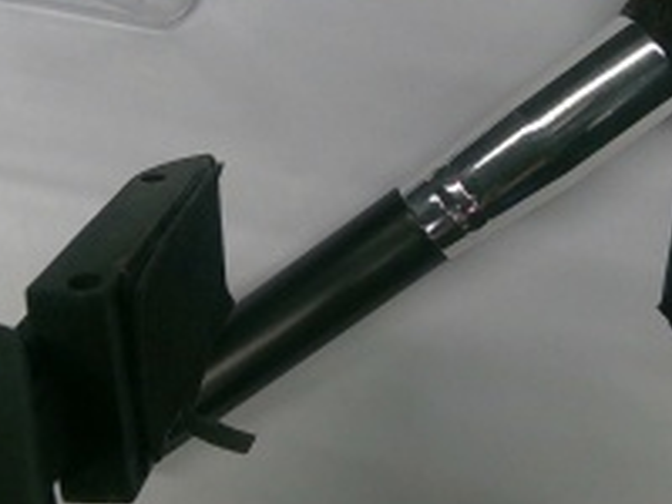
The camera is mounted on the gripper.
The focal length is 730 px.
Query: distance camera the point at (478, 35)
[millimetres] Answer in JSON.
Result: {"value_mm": 142}
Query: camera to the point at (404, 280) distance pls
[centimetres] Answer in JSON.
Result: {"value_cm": 13.5}
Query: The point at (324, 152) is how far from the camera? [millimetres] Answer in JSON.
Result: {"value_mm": 149}
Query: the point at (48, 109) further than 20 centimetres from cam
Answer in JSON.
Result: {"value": false}
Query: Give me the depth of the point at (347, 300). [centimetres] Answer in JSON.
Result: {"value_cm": 13.6}
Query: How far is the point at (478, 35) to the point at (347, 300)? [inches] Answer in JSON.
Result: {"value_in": 2.3}
